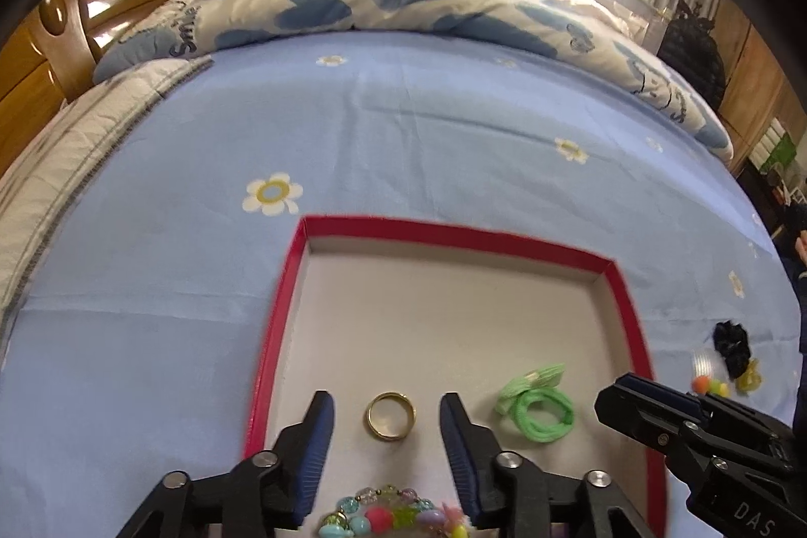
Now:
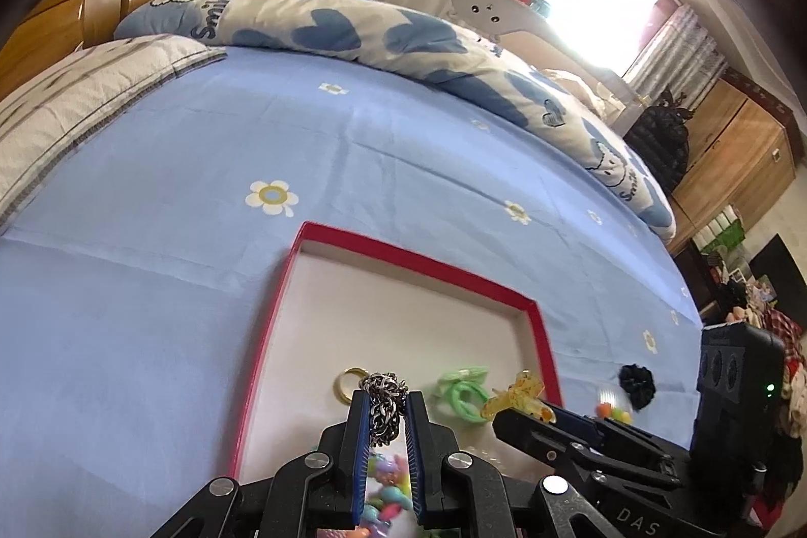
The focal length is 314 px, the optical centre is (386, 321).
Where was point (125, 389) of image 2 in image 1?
[142, 448]
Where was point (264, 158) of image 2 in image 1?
[260, 153]
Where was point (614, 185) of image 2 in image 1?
[663, 107]
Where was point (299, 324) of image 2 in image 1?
[315, 345]
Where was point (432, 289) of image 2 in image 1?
[483, 265]
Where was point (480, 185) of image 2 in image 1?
[522, 126]
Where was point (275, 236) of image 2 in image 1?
[278, 241]
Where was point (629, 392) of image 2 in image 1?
[725, 356]
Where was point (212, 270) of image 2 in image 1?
[211, 299]
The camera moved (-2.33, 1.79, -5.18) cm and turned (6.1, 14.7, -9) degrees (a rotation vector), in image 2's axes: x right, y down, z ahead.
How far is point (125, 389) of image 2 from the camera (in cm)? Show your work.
Same point in image 1: (142, 448)
Lens distortion: too large to triangulate
Estimated depth ≈ 12.8 cm
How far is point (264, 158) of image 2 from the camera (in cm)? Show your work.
Same point in image 1: (260, 153)
Lens distortion: too large to triangulate
Estimated depth ≈ 26.5 cm
